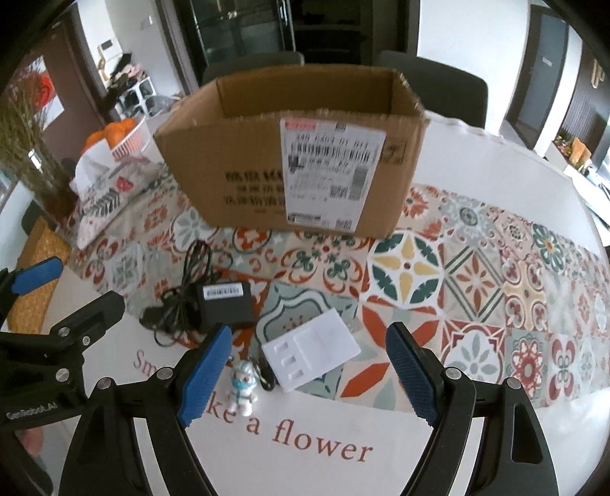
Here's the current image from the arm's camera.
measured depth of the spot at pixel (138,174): 334 mm.
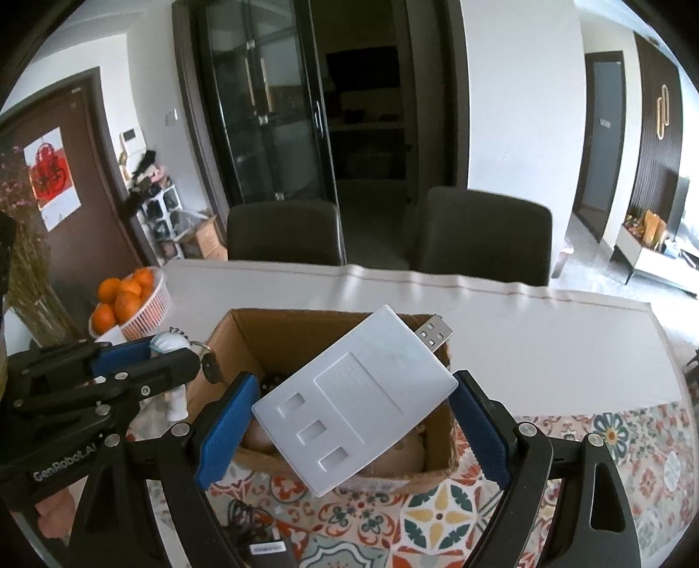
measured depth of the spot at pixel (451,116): 1037 mm.
